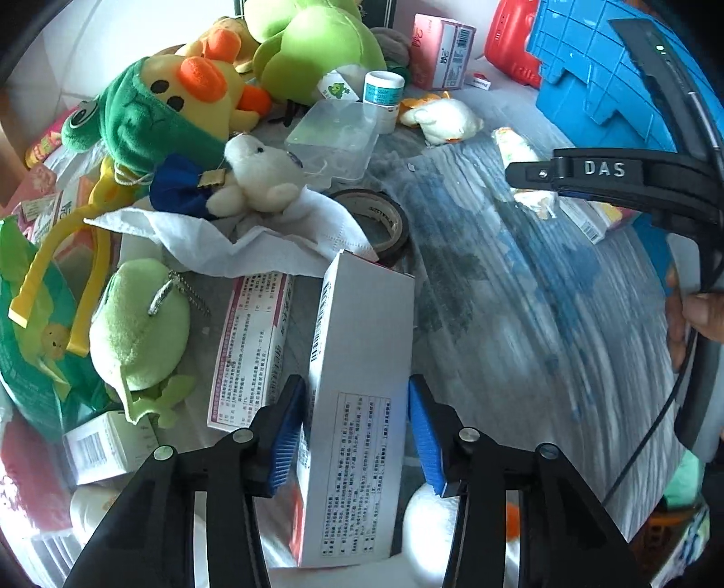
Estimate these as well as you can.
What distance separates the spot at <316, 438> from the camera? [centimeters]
Its depth is about 9 centimeters.
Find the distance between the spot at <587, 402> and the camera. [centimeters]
It's about 13 centimeters away.
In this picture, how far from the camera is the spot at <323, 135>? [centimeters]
Somewhere near 17 centimeters.
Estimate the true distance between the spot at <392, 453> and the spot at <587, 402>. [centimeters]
15 centimeters
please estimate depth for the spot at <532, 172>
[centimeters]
It's 13 centimeters away.
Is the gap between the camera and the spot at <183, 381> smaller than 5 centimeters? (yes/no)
No
